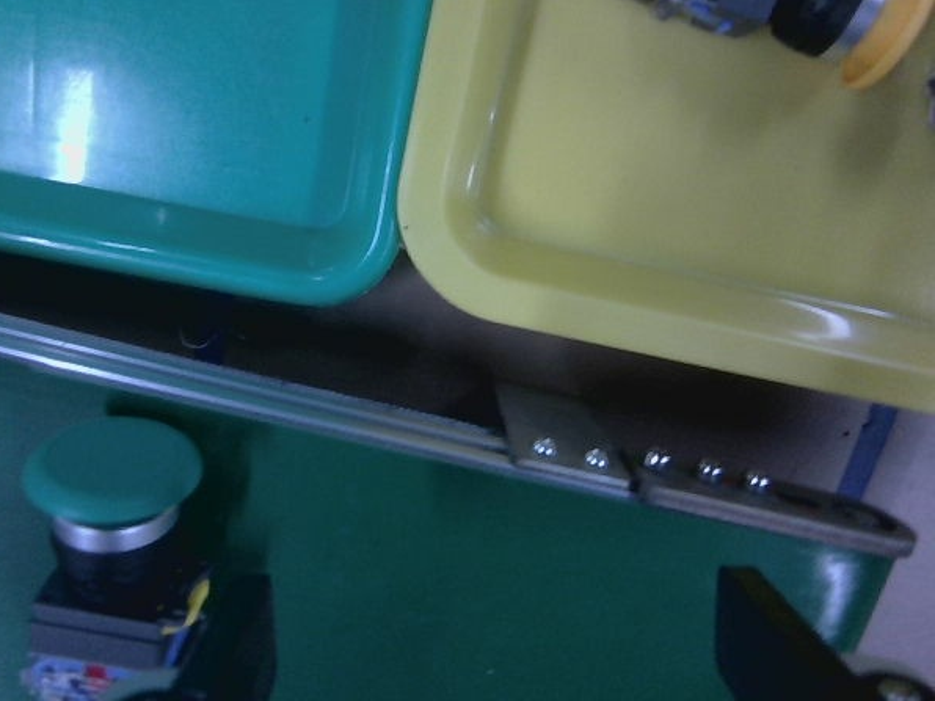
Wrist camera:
Which way is the green cap, left or right of the gripper jaws? -> left
find the forward offset of the green cap from the fingertips along the tool axis
(in inches) -> 1.0
Does the robot need to move its hand up or down, as its camera sees things, to point at the green cap? -> up
